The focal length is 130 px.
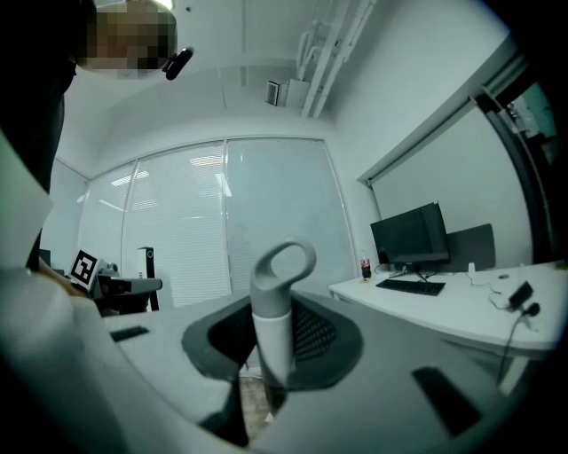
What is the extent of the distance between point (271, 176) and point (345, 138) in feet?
3.60

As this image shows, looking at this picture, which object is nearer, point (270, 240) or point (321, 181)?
point (270, 240)

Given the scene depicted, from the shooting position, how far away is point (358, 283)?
955 mm

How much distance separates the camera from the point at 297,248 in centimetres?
113.3

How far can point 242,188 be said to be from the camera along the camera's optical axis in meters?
1.18

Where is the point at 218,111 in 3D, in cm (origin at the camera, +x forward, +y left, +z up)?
(135.2, 79.9, 153.4)

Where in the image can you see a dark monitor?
(408,235)

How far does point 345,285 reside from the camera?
3.269 feet

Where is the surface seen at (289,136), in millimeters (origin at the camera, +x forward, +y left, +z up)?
(1362, -119, 1033)

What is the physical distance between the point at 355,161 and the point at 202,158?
5.446ft

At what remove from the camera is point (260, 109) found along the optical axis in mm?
1431

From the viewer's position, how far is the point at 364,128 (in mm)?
1067

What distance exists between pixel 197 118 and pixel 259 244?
1812 mm

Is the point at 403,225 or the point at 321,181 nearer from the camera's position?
the point at 403,225

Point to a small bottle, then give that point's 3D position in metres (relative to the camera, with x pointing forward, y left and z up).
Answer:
(364,267), at (1.017, -0.731, -0.347)

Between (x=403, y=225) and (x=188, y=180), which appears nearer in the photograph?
(x=403, y=225)

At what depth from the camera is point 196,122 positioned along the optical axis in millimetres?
1277

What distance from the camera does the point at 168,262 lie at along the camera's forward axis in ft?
3.12

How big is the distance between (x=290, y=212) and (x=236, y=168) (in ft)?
2.24
